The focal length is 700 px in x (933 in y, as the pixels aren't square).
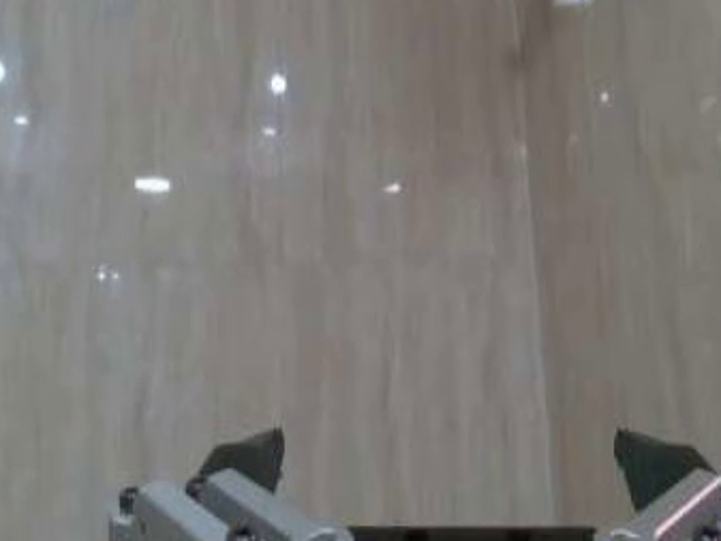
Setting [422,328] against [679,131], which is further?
[422,328]

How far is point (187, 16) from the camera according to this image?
49.15 inches

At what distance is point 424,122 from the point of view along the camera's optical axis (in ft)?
4.333

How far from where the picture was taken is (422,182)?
130.4cm

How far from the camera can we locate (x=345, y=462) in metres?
1.203

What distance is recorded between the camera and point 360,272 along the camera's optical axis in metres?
1.257

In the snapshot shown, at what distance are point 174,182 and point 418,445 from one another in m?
0.543

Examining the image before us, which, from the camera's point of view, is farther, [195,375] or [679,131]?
[195,375]

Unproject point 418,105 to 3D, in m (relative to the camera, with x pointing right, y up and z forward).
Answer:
(0.114, 0.240, 1.323)

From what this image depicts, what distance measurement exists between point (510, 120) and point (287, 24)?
1.495 ft

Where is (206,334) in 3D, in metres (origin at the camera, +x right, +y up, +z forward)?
(-0.253, -0.078, 1.184)

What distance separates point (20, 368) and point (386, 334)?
58.5cm

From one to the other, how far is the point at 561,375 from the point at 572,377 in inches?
1.63

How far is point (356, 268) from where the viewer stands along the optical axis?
1.256 metres

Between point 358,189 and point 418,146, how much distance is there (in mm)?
136

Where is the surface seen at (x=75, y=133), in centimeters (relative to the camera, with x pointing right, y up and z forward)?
(-46.9, 17.3, 118.2)

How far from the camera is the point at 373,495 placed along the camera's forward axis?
1.204m

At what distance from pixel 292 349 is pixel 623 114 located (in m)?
0.620

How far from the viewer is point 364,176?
128.2 centimetres

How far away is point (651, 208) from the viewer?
0.971m

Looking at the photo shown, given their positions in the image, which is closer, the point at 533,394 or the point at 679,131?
the point at 679,131
